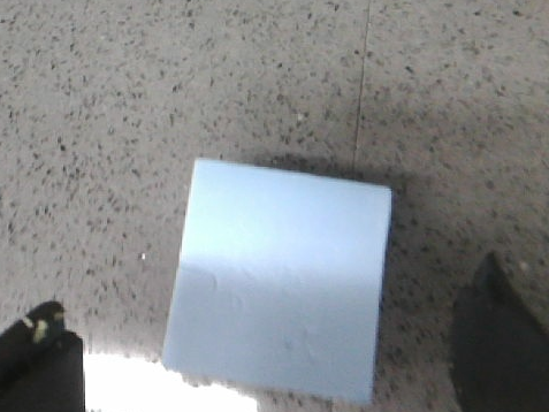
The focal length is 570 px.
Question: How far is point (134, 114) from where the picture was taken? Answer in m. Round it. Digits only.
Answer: 0.23

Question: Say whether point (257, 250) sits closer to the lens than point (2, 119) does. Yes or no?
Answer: Yes

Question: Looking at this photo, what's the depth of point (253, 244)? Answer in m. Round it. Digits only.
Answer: 0.17

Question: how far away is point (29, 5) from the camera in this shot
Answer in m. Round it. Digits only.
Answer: 0.24

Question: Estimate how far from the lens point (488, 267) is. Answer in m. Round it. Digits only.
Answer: 0.22

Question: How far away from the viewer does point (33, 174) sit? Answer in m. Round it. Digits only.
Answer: 0.23

